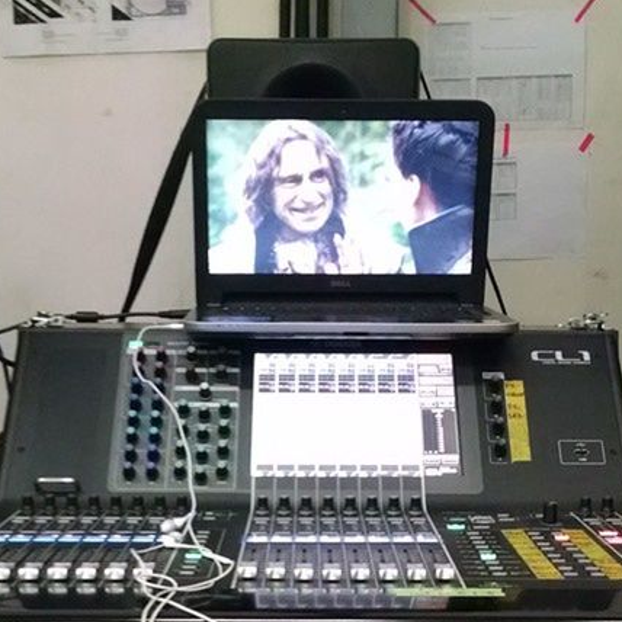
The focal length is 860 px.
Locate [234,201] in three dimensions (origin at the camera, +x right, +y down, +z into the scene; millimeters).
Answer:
(-89, -128, 1017)

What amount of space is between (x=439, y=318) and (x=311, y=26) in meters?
0.77

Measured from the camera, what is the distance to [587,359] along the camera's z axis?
3.23 feet

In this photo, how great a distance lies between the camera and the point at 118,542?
2.56 ft

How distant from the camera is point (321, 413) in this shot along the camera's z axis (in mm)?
938

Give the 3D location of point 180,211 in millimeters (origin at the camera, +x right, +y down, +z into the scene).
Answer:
(-240, -184, 1607)

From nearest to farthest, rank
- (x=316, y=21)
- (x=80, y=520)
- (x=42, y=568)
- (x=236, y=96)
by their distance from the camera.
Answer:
1. (x=42, y=568)
2. (x=80, y=520)
3. (x=236, y=96)
4. (x=316, y=21)

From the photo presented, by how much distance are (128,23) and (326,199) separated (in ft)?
2.46

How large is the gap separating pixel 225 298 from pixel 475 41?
80cm

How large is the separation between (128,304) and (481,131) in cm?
64

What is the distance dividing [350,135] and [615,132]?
2.41ft

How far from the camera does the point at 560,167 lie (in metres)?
1.55

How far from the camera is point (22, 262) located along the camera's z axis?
5.25 ft

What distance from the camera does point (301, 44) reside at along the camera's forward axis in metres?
1.18

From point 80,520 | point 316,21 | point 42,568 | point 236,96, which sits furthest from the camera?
point 316,21

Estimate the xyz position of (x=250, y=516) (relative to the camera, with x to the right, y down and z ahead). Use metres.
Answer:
(-0.06, 0.21, 0.87)

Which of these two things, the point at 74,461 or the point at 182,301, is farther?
the point at 182,301

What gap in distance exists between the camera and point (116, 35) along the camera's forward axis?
5.15 feet

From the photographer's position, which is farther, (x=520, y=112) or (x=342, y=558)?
(x=520, y=112)

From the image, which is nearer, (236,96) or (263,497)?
(263,497)

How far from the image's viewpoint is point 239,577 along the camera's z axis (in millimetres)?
701

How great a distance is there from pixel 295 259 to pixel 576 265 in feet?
2.39

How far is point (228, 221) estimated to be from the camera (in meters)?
1.02
